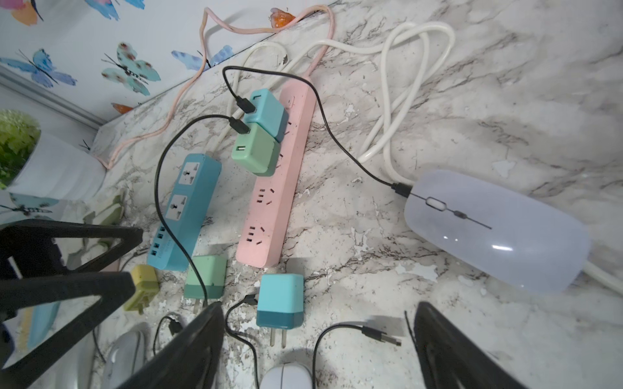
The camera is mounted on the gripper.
Euclidean distance, fingertips → the green charger at [211, 265]? -> 202 mm
The mouse at [503, 231] - right of the hand or not? -> Yes
How far must the end effector move forward until its tips are level with the pink power strip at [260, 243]? -> 123 mm
How far forward is the mouse at [503, 231], measured from the fingertips along where the gripper points? -> 63 mm
Estimate the left/right move needed to align the gripper with the pink power strip. -> Left by 57 mm
